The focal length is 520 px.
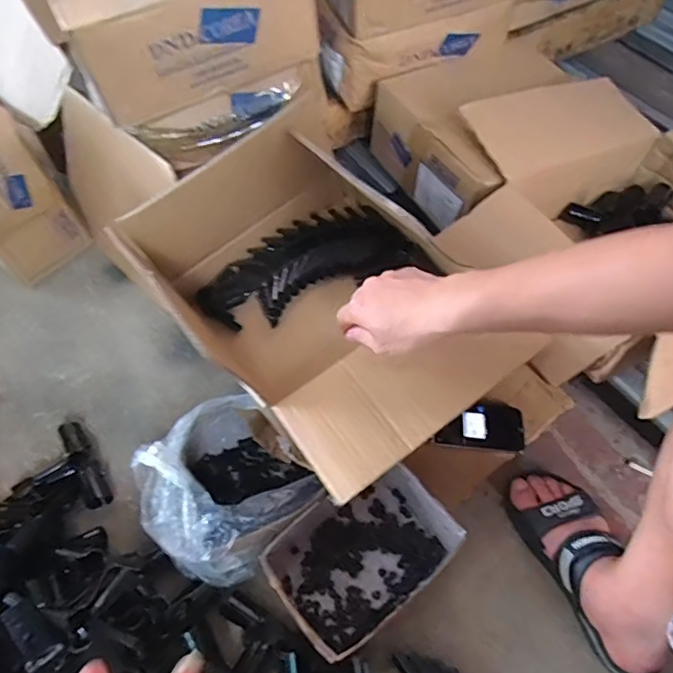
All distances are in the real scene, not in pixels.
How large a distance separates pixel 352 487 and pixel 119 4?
2.177 ft

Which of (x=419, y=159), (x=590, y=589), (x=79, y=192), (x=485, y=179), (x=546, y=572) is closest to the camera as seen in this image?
(x=590, y=589)

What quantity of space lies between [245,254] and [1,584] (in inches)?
20.75

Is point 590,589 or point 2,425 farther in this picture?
point 2,425

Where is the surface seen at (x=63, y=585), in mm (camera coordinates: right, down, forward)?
(-341, 310, 650)

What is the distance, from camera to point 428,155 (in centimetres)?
83.1

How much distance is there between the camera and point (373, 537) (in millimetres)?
692

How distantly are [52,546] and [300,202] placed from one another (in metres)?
0.588

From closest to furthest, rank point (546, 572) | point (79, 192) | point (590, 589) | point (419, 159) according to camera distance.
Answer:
point (590, 589) → point (546, 572) → point (419, 159) → point (79, 192)

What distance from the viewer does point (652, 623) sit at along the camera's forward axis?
53.5 cm

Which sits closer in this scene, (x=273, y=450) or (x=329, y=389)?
(x=329, y=389)

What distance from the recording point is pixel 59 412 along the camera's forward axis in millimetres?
796

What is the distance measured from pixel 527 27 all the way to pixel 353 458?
941 millimetres

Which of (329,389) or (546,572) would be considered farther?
(546,572)

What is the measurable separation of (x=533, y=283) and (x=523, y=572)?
1.484 ft

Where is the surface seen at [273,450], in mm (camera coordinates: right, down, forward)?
(-88, 159, 726)

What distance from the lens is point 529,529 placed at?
687mm

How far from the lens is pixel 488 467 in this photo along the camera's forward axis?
29.81 inches

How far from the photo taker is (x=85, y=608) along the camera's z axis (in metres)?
0.526

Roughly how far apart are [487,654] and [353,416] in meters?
0.338

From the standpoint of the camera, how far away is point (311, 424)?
22.98 inches

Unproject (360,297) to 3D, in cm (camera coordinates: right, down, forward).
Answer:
(2.4, -3.8, 51.8)

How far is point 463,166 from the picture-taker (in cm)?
76.4
